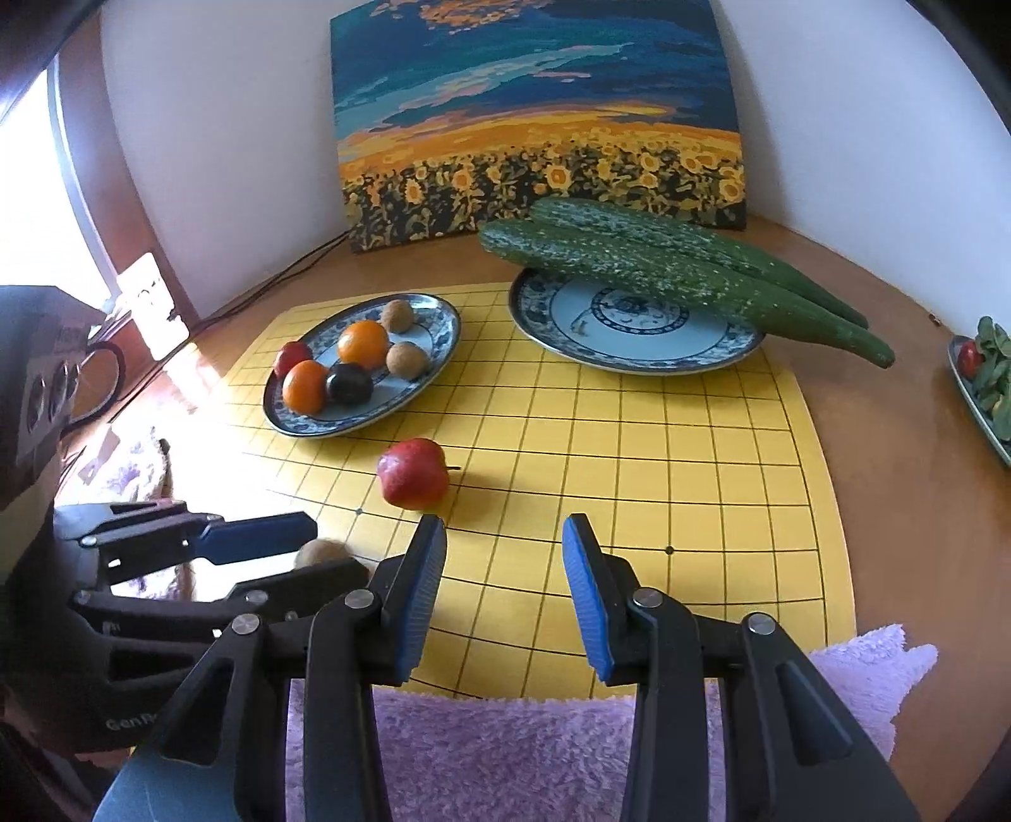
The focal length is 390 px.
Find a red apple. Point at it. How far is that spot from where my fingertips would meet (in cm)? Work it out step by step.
Where the fingertips would meet: pixel (509, 531), depth ≈ 12.9 cm
Red apple: pixel (414, 474), depth ≈ 15.4 cm
Forward = object depth − fingertip depth = 15.4 − 12.9 = 2.5 cm
Right of the fingertips ≈ -3.8 cm
Down from the fingertips ≈ -1.6 cm
Distance = √(forward² + right² + down²) = √(2.5² + (-3.8)² + (-1.6)²) = 4.8 cm
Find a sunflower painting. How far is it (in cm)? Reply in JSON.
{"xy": [537, 126], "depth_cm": 33.7}
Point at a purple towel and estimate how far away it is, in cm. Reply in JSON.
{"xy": [505, 746], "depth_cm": 8.9}
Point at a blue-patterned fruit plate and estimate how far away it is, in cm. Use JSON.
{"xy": [442, 322], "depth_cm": 26.1}
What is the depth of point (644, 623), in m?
0.070
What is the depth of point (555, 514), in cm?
16.1
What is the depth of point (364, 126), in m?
0.360
